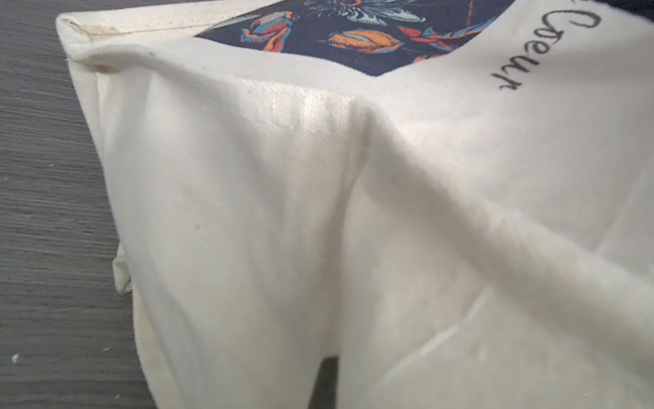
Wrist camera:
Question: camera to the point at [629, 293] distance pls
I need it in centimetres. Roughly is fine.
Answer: 5 centimetres.

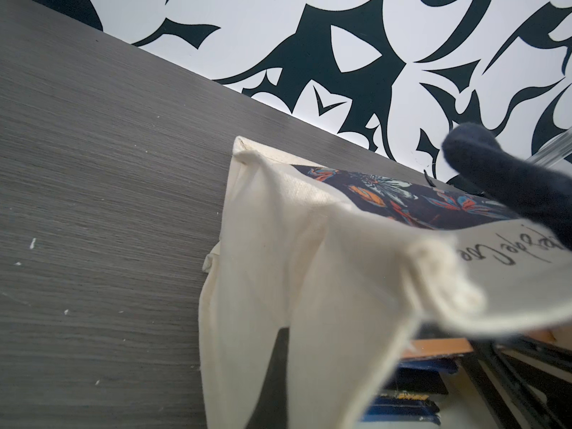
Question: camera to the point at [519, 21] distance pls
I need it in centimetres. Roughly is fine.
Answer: 42 centimetres.

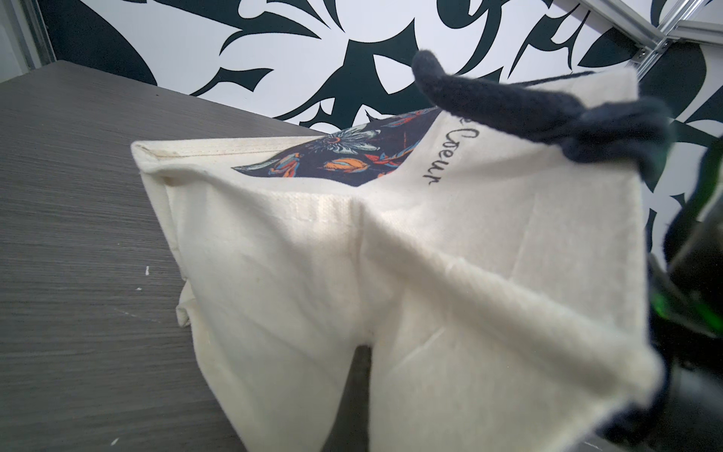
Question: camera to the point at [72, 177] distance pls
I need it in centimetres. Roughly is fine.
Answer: 26 centimetres.

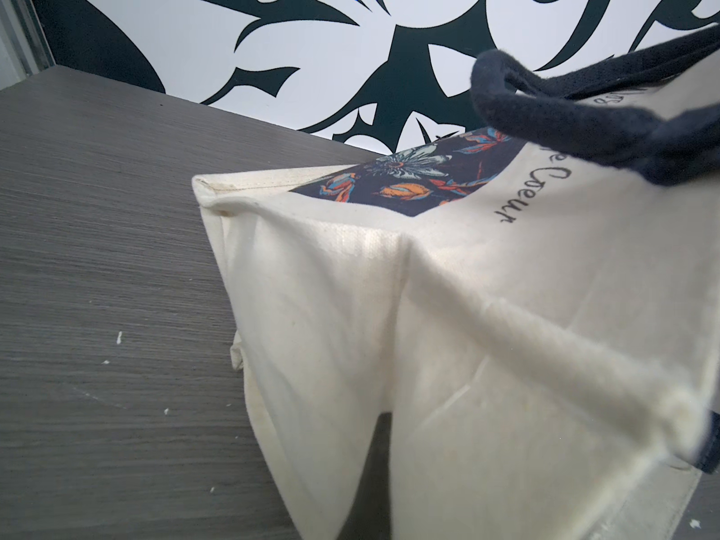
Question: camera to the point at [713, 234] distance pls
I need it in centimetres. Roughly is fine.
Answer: 5 centimetres.

